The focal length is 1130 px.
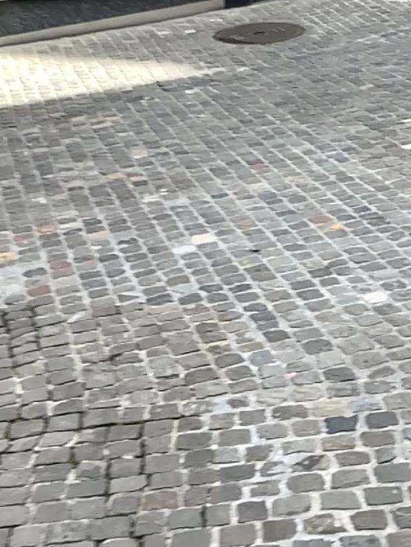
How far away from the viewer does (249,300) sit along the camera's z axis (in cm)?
408

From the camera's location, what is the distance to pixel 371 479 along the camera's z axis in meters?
2.82

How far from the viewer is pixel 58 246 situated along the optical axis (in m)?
4.89

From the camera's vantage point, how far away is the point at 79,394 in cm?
353

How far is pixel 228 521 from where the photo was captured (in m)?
2.73

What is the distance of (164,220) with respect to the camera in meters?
5.04

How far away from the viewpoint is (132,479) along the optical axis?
9.80ft

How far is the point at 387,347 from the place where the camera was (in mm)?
3564
